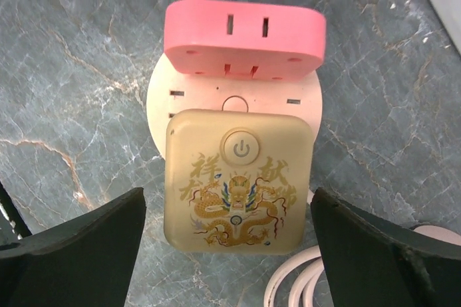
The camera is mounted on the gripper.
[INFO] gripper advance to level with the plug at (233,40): 0.018 metres
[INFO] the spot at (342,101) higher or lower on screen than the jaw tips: higher
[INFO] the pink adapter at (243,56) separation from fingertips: 0.068 metres
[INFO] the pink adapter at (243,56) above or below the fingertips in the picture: above
